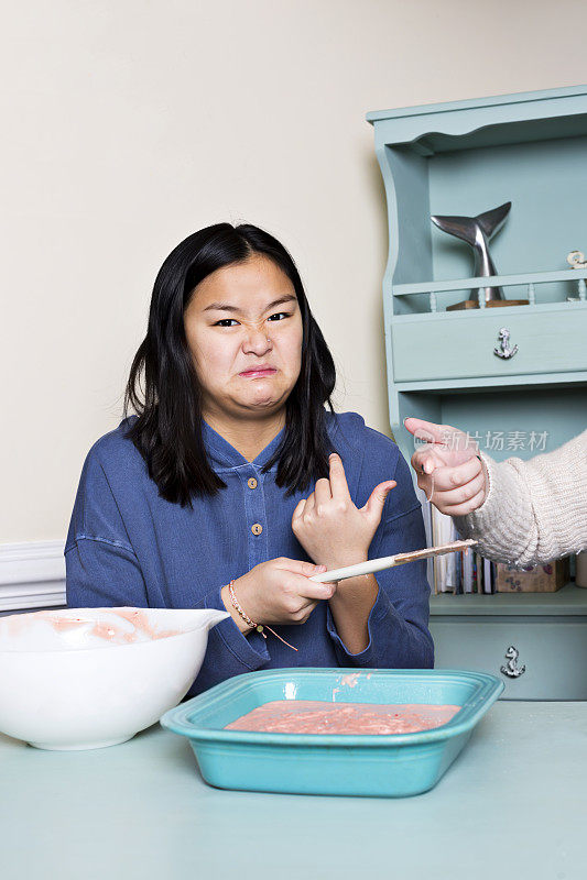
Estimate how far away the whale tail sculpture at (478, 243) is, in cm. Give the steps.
Edges: (494, 208), (494, 302)
Real size: about 23.4 cm
Size in pixels = 302 - 208 = 94 px
Focal length: about 960 px
Depth = focal length * real size / size in pixels = 960 * 23.4 / 94 = 239.0 cm
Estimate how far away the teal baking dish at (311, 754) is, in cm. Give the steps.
Edges: (160, 720), (477, 727)
Real size: about 26.2 cm
Size in pixels = sqrt((477 - 160)^2 + (727 - 720)^2) = 317 px
Depth = focal length * real size / size in pixels = 960 * 26.2 / 317 = 79.3 cm
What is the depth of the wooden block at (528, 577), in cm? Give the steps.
Edges: (495, 580), (569, 575)
Real size: about 18.2 cm
Size in pixels = sqrt((569 - 495)^2 + (580 - 575)^2) = 74 px
Depth = focal length * real size / size in pixels = 960 * 18.2 / 74 = 236.1 cm
